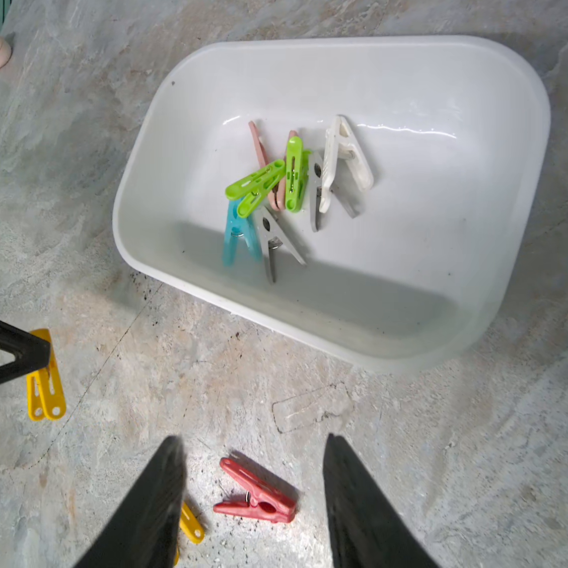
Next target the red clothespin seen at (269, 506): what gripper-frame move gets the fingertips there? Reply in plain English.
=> Should be 0.014 meters to the right, 0.138 meters down and 0.066 meters forward.
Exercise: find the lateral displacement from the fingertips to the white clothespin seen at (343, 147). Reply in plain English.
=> It comes to 0.070 meters to the right.
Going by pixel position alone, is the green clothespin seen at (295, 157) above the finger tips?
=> Yes.
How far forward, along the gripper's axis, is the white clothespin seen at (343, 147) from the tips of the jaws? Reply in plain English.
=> 0.196 meters more.
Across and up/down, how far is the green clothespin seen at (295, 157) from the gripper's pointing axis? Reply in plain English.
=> In the gripper frame, pointing the fingers straight at the green clothespin seen at (295, 157) calls for a shift of 0.035 meters to the right and 0.041 meters up.
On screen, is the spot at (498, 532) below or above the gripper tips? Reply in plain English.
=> In the shot, the spot at (498, 532) is below the gripper tips.
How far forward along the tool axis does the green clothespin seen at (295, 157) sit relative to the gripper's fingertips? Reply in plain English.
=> 0.191 meters ahead.
